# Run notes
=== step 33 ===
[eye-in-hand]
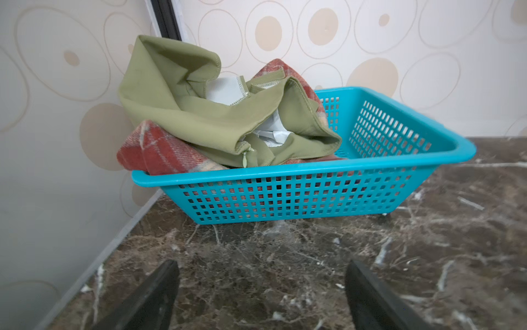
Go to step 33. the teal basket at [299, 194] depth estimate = 22 centimeters
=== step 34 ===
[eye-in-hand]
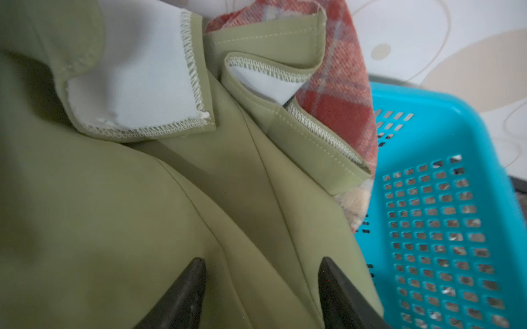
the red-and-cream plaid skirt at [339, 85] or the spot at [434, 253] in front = the red-and-cream plaid skirt at [339, 85]
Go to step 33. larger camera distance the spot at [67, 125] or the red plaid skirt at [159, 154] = the spot at [67, 125]
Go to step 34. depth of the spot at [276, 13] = 12 centimeters
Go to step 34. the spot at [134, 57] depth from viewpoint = 10 centimeters
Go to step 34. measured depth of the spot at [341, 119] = 14 centimeters
